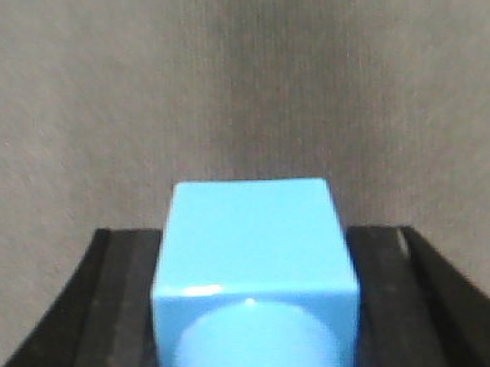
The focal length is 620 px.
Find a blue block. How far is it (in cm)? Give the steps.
Position in the image: (256, 296)
Opposite edges: (152, 303), (357, 303)
Size in the image = 357 - 152 = 205 px
True size ≈ 2.7 cm
Distance from the camera = focal length · true size / size in the image = 620 · 2.7 / 205 = 8.2 cm
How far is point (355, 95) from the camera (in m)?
0.25
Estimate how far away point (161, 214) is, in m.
0.25
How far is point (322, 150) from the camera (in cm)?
24.8
